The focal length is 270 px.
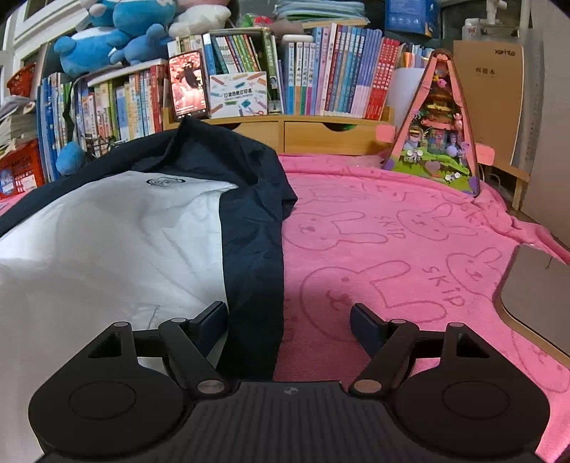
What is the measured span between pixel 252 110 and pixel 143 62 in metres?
0.279

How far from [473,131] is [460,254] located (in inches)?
14.51

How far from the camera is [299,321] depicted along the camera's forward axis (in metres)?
0.165

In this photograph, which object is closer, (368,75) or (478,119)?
(478,119)

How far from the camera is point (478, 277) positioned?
198 millimetres

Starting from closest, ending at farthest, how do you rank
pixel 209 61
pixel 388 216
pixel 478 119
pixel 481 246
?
1. pixel 481 246
2. pixel 388 216
3. pixel 478 119
4. pixel 209 61

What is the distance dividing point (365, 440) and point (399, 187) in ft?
1.254

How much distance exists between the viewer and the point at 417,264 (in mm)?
217

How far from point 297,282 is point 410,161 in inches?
13.18

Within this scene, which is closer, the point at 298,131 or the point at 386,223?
the point at 386,223

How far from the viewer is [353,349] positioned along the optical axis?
14.6 centimetres

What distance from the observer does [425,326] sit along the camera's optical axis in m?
0.156

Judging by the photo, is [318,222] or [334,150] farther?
[334,150]

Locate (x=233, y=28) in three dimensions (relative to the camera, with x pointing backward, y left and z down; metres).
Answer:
(-0.437, 0.126, -0.481)

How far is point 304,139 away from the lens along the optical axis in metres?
0.518

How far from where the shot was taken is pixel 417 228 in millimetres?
276

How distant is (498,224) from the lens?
279 mm

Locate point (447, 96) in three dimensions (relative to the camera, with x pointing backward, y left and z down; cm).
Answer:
(-32.8, -25.2, -24.1)

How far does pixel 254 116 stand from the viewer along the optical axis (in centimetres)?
48.9

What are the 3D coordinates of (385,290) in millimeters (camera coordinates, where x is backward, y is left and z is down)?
(-189, -70, 33)

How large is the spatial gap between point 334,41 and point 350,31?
0.161 ft

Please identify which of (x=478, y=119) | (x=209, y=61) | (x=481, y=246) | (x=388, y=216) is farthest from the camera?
(x=209, y=61)

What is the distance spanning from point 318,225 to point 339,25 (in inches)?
19.35
